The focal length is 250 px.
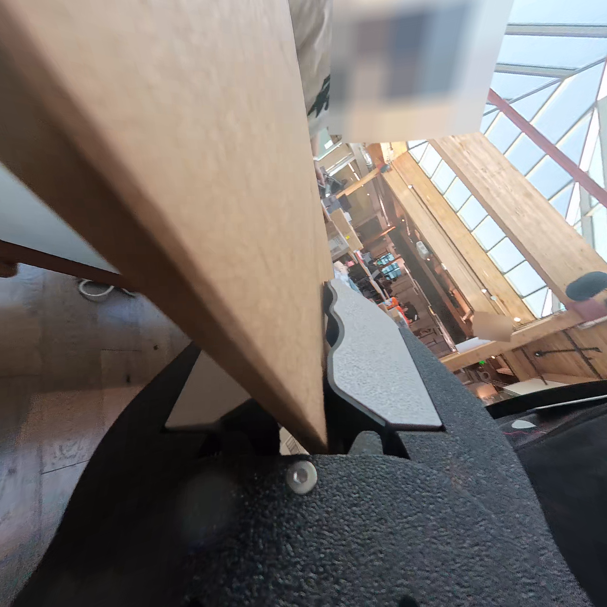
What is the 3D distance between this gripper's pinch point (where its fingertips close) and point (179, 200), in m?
0.11

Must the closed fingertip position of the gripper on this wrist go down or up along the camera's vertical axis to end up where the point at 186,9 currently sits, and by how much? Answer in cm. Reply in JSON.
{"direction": "up", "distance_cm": 4.1}

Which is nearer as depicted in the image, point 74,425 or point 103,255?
point 103,255

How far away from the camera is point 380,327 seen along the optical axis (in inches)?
3.72

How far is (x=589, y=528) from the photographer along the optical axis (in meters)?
0.17

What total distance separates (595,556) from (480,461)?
0.22 metres

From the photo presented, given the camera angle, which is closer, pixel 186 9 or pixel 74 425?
pixel 186 9

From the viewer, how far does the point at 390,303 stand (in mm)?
3733

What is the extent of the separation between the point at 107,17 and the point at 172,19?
1.4 centimetres

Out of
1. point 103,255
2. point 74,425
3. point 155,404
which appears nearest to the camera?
point 103,255

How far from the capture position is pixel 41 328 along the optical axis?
2.858 ft

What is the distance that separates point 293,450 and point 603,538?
20.8 centimetres

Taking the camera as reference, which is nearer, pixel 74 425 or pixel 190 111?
pixel 190 111

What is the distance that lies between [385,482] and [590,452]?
272mm

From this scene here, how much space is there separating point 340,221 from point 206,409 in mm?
4292

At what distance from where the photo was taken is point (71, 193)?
0.103 feet

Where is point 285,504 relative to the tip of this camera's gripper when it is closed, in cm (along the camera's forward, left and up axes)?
(-9.8, 0.3, -4.6)

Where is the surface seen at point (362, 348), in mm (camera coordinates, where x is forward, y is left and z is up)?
(85, -20, -15)

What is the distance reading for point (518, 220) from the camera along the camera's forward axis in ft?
11.98

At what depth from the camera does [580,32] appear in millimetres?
4449

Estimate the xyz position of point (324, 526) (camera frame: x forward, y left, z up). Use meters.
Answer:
(0.043, -0.004, -0.038)

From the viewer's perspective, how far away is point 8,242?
28.9 cm

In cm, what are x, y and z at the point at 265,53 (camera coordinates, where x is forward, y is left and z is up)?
(8.8, 1.3, 8.6)

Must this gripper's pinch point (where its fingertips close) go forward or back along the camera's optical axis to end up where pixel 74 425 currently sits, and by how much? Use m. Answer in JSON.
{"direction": "forward", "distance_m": 0.680}

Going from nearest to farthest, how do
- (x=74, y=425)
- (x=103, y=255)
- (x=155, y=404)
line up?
1. (x=103, y=255)
2. (x=155, y=404)
3. (x=74, y=425)

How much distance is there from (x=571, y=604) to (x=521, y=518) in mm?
10

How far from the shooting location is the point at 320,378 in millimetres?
83
